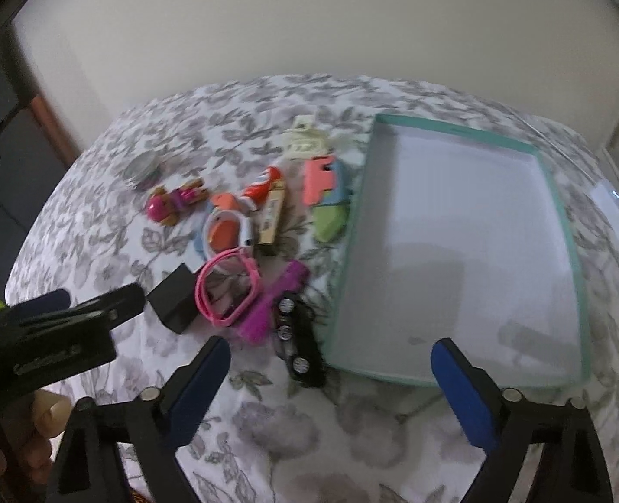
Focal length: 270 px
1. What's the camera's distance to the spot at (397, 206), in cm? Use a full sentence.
From where the picture was taken, the spot at (397, 206) is about 25.2 centimeters away.
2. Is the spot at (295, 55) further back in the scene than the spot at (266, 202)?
Yes.
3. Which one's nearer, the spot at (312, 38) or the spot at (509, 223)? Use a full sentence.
Looking at the spot at (312, 38) and the spot at (509, 223), what sits nearer the lens is the spot at (509, 223).
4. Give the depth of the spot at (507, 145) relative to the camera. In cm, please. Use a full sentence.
The estimated depth of the spot at (507, 145) from the camera is 25.8 centimeters.
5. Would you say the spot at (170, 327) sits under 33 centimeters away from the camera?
Yes.
